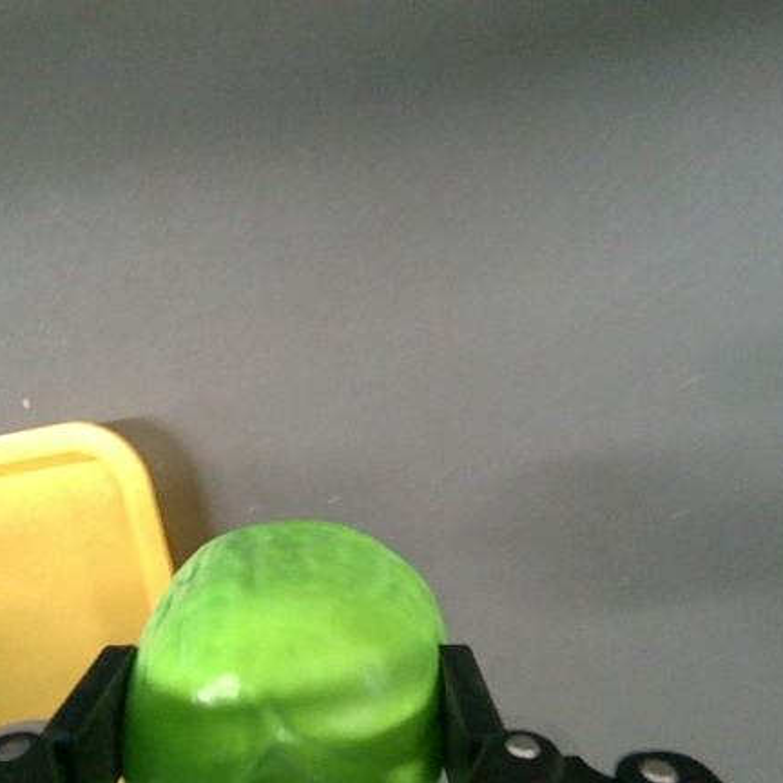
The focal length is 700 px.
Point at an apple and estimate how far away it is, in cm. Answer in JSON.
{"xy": [287, 689], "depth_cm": 12.3}
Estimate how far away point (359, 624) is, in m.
0.131
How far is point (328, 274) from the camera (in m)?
0.332
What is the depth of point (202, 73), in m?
0.324
